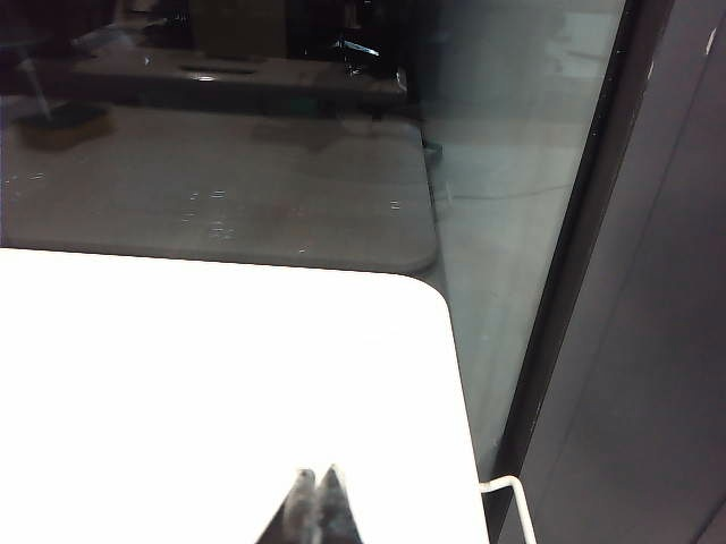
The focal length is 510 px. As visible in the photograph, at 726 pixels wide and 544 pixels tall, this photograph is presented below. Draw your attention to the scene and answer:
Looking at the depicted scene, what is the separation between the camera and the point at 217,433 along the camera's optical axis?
31.3 centimetres

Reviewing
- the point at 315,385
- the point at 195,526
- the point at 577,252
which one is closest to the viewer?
the point at 195,526

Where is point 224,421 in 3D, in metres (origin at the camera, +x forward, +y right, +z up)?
(0.321, -0.090, -0.094)

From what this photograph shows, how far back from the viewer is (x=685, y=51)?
1.108ft

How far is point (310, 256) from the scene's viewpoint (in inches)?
19.40

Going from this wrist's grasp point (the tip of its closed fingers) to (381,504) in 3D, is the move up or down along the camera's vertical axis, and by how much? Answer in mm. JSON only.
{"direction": "down", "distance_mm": 90}

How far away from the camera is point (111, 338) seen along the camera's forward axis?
377 mm

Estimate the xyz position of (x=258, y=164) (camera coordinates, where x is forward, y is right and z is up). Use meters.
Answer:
(0.679, -0.147, 0.139)

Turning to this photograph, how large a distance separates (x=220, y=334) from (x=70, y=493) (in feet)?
0.464

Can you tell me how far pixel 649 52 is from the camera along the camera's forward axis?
35.0 centimetres

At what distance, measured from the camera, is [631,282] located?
427 mm

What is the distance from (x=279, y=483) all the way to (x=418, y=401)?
0.104m

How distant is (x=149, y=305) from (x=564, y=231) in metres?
0.364

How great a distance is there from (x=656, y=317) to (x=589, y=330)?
5.4 cm

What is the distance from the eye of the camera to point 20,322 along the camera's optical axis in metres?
0.384

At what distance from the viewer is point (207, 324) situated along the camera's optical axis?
0.397 metres

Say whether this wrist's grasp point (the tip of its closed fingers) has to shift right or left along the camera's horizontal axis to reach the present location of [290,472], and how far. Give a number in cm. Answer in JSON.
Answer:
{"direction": "left", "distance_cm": 3.6}

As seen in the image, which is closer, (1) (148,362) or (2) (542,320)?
(1) (148,362)

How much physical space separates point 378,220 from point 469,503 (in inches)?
13.34

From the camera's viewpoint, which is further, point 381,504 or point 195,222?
point 195,222

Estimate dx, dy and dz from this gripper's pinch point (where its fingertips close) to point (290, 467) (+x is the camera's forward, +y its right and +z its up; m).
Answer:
(0.201, -0.036, -0.076)

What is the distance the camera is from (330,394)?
1.129 feet

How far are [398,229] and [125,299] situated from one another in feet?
0.898

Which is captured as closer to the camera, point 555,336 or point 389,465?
point 389,465

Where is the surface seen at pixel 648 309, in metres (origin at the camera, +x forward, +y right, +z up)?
(0.438, 0.235, -0.034)

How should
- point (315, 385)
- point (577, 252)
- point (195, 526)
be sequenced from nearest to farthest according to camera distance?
point (195, 526) < point (315, 385) < point (577, 252)

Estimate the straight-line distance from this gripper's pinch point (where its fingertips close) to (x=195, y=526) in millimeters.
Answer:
208
